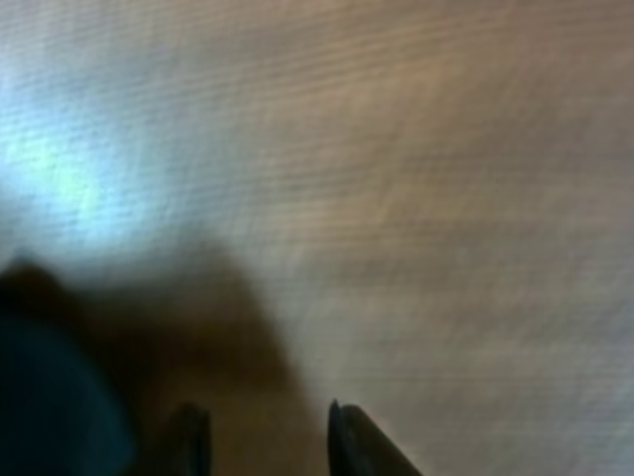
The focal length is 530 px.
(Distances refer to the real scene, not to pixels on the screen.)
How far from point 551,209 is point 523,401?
0.140 ft

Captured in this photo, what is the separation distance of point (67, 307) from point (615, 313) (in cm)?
13.4

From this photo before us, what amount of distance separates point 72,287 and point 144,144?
45 millimetres

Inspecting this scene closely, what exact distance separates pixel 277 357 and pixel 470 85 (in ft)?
0.252

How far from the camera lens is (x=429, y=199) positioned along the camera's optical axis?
4.75 inches

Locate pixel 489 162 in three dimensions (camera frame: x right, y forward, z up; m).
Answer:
(0.037, 0.117, 0.016)

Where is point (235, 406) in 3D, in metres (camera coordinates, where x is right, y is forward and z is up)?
(-0.021, 0.134, -0.043)

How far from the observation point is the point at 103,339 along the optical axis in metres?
0.140

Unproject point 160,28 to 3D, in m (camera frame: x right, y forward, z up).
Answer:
(-0.039, 0.129, 0.053)

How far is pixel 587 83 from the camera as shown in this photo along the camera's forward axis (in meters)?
0.113

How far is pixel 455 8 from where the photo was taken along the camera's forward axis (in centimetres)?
11.6

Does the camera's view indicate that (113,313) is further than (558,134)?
Yes

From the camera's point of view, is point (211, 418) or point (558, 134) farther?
point (211, 418)

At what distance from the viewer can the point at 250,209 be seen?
5.06 inches

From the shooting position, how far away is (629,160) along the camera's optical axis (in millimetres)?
113

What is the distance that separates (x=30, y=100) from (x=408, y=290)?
0.367 feet

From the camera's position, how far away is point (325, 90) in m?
0.123

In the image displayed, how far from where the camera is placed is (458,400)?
12.4 cm

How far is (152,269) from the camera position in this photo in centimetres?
13.5
